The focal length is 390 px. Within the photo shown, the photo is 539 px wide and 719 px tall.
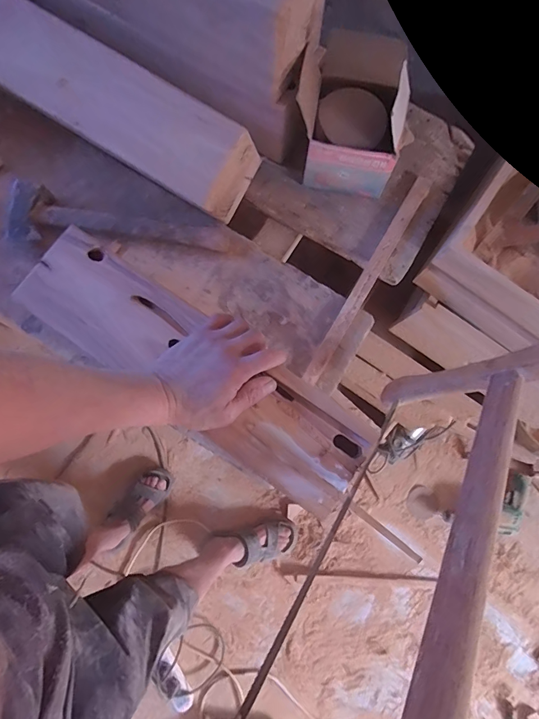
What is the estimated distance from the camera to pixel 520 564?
120.2cm

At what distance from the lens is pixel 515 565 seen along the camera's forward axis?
1.200 m

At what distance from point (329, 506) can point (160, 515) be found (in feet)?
3.000

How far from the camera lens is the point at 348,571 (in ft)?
3.863

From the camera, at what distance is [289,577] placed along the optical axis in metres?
1.165

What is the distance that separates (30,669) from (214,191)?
0.571 metres

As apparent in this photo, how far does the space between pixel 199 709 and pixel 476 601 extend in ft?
3.985

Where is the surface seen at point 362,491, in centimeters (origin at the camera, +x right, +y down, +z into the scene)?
(29.4, 41.5, 122.7)

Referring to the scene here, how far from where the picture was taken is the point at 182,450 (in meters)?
1.226

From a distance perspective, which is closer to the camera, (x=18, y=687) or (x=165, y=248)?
(x=18, y=687)

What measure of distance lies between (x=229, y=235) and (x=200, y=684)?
1211 millimetres

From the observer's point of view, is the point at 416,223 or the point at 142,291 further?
the point at 416,223

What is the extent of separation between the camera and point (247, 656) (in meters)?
1.134

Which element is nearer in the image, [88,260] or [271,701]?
[88,260]

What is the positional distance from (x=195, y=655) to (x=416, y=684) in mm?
1134

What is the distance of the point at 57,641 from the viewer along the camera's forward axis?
1.353 feet

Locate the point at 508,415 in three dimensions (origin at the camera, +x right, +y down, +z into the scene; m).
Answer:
(0.215, 0.051, 0.352)

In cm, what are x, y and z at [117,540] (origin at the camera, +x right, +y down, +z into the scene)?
(-42.8, 50.7, 109.7)

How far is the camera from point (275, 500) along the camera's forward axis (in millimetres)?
1206

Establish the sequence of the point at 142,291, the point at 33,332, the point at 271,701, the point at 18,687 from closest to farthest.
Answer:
the point at 18,687
the point at 142,291
the point at 33,332
the point at 271,701

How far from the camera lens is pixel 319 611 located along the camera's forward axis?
3.795 feet

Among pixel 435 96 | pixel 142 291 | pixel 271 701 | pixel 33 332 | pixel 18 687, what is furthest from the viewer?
pixel 271 701

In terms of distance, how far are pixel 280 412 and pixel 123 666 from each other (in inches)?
16.19
